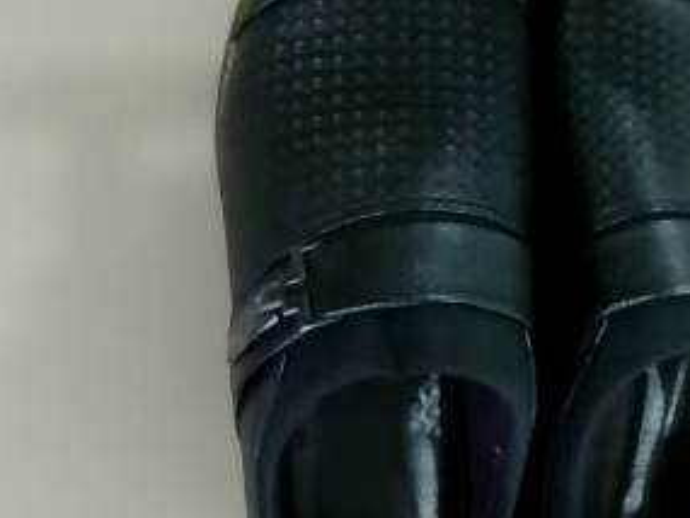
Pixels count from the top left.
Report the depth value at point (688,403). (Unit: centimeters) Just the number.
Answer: 23.9
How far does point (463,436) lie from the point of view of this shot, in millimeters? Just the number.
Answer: 230
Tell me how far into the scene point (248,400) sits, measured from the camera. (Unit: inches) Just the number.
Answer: 9.2
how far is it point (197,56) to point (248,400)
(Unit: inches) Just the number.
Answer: 4.5
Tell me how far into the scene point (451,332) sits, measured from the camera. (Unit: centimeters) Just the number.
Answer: 20.0
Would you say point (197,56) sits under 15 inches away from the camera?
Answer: yep
